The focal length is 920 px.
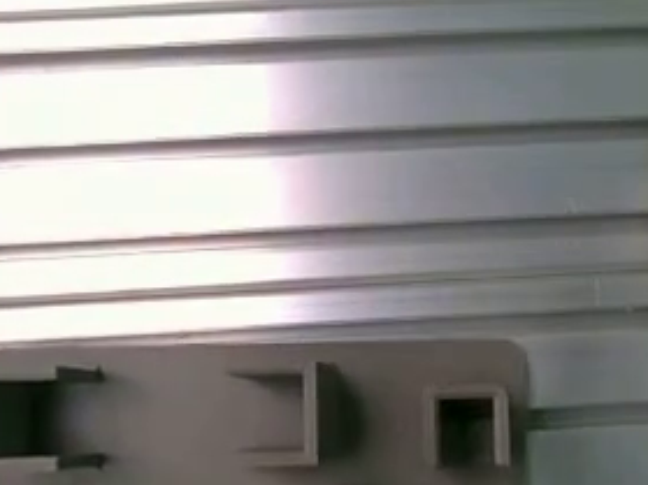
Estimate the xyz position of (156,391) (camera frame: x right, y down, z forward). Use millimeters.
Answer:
(-66, 60, 383)

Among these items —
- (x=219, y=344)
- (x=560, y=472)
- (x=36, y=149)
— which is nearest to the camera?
(x=560, y=472)

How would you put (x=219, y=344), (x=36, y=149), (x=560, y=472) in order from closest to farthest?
(x=560, y=472) < (x=219, y=344) < (x=36, y=149)

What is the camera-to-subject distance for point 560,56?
389 millimetres

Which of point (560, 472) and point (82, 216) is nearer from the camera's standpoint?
point (560, 472)

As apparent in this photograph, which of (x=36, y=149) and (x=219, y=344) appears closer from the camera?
(x=219, y=344)

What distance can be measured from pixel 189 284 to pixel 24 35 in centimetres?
12.5

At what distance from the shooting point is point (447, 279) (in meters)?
0.380

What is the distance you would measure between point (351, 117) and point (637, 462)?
0.610 feet

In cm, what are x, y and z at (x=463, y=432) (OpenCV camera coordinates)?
(5.4, 7.4, 35.3)

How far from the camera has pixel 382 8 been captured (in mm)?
402

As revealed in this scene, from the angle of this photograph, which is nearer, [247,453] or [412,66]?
[247,453]

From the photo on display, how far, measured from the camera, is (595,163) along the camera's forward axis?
379 mm

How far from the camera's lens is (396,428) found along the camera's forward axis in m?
0.367

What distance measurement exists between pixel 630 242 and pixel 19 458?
0.250 meters

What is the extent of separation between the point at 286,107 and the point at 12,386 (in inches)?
6.08

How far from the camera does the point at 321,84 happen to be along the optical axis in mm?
400

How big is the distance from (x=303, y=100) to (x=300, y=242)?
0.193 ft

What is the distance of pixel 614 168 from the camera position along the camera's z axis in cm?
37.8

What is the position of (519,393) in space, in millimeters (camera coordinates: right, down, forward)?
(78, 61, 364)

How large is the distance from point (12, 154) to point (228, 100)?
92 mm

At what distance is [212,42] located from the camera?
410mm

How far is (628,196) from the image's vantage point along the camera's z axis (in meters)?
0.375
